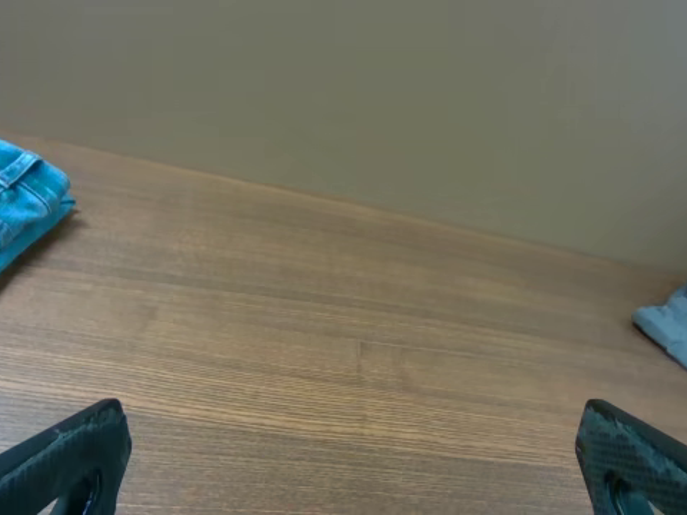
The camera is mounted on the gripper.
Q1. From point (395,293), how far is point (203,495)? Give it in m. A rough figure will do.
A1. Best guess: 0.27 metres.

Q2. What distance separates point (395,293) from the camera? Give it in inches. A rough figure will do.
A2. Depth: 18 inches.

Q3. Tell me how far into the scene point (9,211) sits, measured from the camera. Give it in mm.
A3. 359 millimetres.

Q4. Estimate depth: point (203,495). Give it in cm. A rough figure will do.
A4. About 25 centimetres.

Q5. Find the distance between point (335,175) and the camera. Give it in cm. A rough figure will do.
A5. 61 centimetres or so.

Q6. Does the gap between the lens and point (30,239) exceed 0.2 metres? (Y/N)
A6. Y

